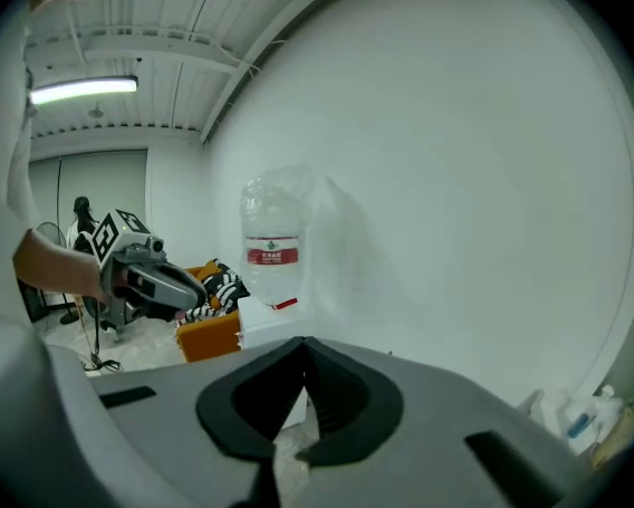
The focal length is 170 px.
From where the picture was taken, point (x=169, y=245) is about 2.376 m away.
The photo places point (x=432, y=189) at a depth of 0.474 m.
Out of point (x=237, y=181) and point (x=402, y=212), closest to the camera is point (x=402, y=212).
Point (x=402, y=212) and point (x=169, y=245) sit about 3.445 m from each other.
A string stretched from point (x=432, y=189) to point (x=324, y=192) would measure 0.467 m.
